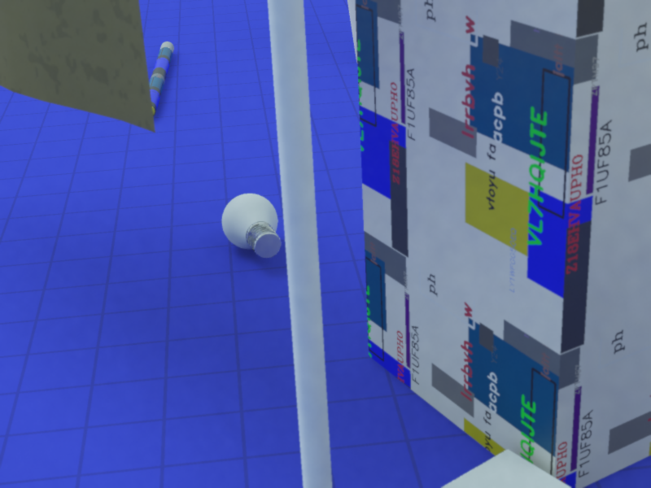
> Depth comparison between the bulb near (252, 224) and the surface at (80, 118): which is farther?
The surface at (80, 118).
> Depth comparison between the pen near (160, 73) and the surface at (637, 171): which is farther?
The pen near (160, 73).
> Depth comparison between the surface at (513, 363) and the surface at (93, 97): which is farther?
The surface at (513, 363).
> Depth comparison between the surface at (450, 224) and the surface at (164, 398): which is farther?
The surface at (164, 398).
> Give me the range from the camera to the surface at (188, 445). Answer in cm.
About 35.4 cm.
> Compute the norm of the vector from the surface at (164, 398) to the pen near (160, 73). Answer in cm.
About 35.4 cm.
